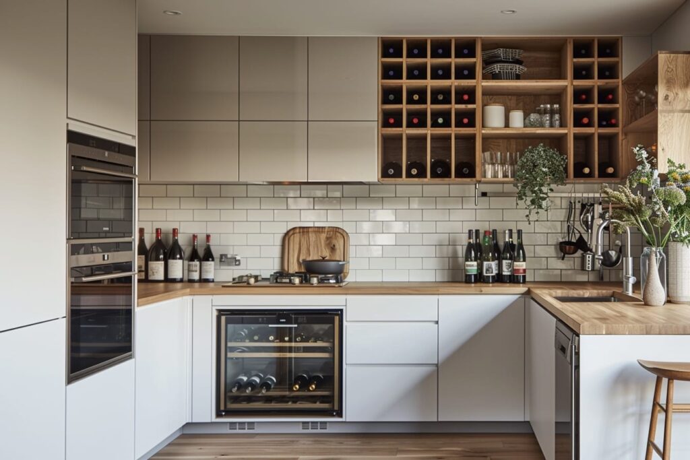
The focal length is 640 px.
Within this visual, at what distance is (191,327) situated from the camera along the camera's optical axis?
3914mm

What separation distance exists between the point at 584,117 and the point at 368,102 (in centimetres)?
145

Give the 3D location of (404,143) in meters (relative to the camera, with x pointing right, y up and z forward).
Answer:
(0.39, 0.57, 4.16)

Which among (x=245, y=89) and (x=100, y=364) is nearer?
(x=100, y=364)

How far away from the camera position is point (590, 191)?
445 cm

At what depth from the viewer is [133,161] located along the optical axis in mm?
3123

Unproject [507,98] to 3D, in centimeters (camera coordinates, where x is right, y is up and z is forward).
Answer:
(114, 92, 448)

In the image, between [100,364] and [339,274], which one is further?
[339,274]

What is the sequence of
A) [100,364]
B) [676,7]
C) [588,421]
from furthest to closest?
[676,7] → [100,364] → [588,421]

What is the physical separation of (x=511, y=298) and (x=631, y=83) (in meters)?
1.59

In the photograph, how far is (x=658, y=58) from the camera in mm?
3410

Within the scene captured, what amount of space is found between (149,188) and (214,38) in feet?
3.84

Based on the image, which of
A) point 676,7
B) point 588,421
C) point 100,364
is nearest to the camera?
point 588,421

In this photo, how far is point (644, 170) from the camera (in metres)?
3.00

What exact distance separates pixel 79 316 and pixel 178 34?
2.23 metres

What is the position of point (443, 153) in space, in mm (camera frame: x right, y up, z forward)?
(692, 537, 4496)

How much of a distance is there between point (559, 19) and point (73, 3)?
273 cm

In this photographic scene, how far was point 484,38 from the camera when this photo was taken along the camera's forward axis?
165 inches

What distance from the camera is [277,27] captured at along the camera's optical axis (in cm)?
404

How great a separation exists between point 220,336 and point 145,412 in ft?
2.45

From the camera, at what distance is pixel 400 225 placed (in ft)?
14.8

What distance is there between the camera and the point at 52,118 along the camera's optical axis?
245 cm

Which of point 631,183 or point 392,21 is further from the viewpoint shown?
point 392,21
